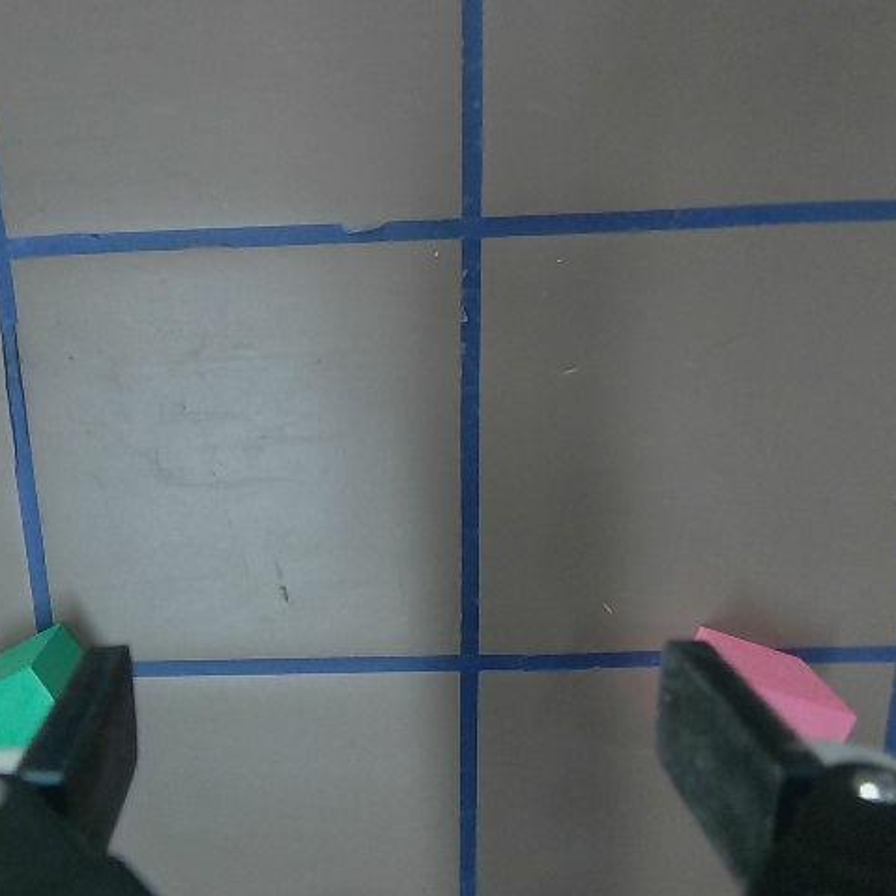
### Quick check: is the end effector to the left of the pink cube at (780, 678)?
Yes

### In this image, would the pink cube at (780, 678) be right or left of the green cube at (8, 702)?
Right

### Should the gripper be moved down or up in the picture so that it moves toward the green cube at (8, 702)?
Down

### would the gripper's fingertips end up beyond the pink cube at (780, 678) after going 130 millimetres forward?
No

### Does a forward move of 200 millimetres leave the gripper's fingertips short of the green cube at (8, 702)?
Yes

